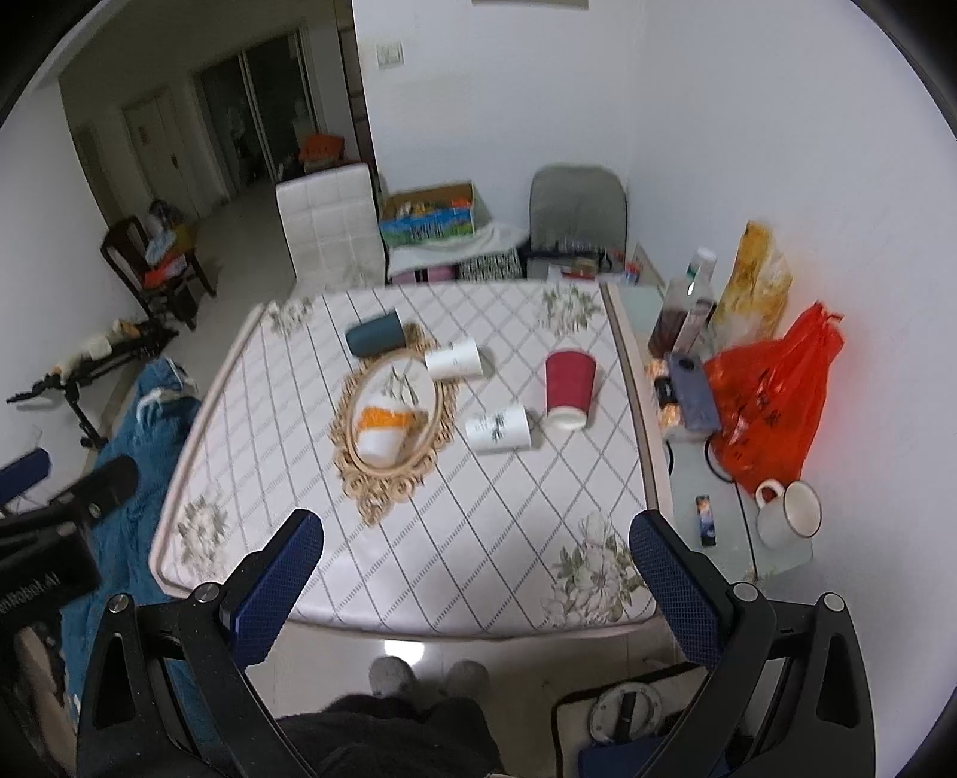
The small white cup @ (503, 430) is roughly 5.9 cm across.
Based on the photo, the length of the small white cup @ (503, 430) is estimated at 9.4 cm.
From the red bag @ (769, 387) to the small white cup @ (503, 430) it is 42.5 cm.
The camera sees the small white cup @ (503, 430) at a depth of 53.6 cm.
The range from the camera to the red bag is 43.3 cm.
